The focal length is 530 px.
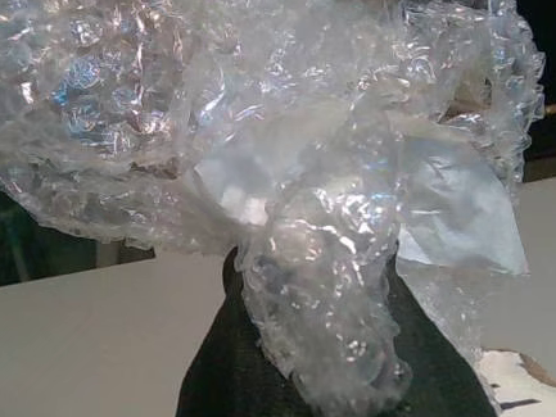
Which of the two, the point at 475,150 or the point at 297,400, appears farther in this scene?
the point at 475,150

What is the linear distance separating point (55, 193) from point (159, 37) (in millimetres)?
36

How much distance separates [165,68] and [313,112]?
3.1 cm

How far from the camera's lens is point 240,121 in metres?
0.090

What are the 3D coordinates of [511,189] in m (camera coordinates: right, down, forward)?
(0.051, -0.004, 0.114)

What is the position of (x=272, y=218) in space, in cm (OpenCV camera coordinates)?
(-0.1, 0.2, 7.3)

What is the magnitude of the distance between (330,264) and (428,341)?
1.5 cm

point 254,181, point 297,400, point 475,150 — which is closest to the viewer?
point 297,400

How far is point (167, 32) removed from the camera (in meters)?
0.100

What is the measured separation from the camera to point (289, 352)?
0.205ft

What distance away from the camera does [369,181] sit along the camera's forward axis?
0.266 ft

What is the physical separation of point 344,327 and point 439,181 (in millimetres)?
50

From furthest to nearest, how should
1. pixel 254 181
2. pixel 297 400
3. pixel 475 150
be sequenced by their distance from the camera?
pixel 475 150 → pixel 254 181 → pixel 297 400

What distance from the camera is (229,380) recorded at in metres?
0.061

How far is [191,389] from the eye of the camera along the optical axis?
67mm

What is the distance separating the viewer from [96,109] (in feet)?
0.324

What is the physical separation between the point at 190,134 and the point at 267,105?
14 millimetres

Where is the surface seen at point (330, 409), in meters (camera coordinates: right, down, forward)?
(0.006, 0.024, 0.061)

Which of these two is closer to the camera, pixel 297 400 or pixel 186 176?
pixel 297 400

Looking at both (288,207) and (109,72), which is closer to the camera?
(288,207)

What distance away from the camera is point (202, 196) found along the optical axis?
0.084 meters

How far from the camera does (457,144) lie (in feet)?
0.347

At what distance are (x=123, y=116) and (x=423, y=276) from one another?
0.066 m
